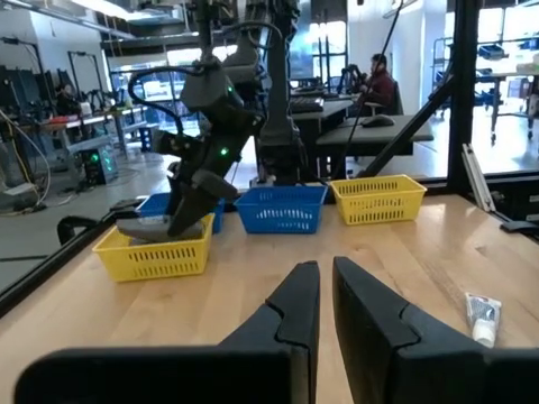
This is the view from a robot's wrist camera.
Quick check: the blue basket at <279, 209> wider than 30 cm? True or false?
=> False
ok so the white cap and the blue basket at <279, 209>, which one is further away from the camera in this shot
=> The blue basket
